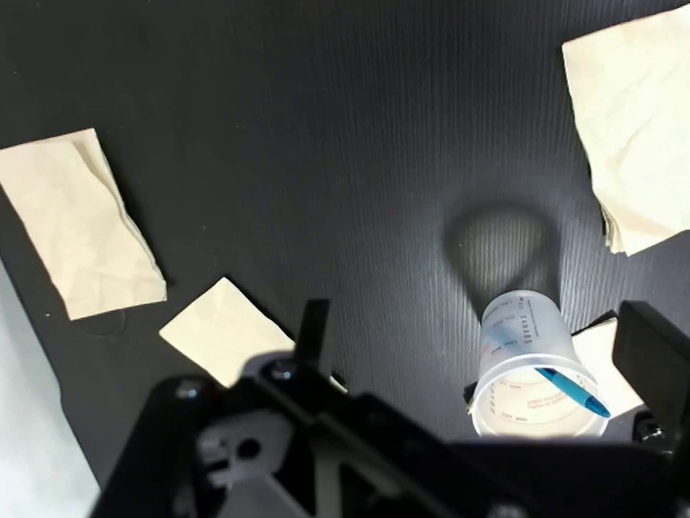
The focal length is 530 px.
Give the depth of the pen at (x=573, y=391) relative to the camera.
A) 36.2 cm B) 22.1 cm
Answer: A
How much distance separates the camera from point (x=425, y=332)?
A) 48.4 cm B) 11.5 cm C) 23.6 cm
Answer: A
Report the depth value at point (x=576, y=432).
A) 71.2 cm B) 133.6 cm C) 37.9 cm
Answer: C
